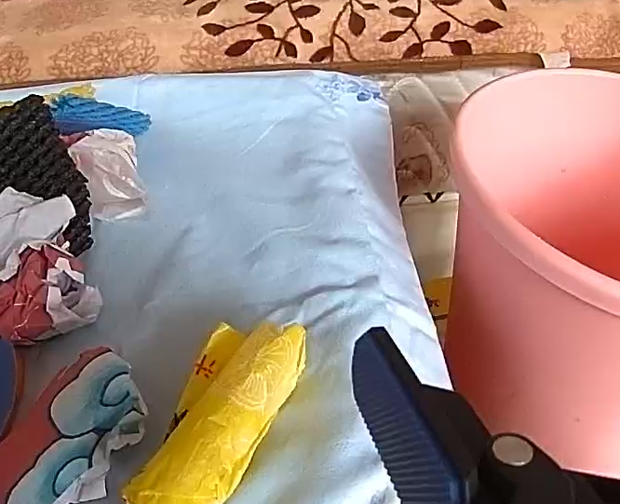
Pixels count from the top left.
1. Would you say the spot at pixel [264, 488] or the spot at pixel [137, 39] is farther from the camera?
the spot at pixel [137, 39]
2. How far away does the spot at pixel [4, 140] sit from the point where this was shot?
23.3 centimetres
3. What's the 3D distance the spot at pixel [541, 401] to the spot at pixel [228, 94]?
26.9 centimetres
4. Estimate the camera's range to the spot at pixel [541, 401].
27.2 centimetres
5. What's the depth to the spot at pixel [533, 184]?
38.2 centimetres
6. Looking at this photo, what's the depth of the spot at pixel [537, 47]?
49.9 centimetres
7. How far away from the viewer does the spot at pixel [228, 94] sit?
36.9 centimetres
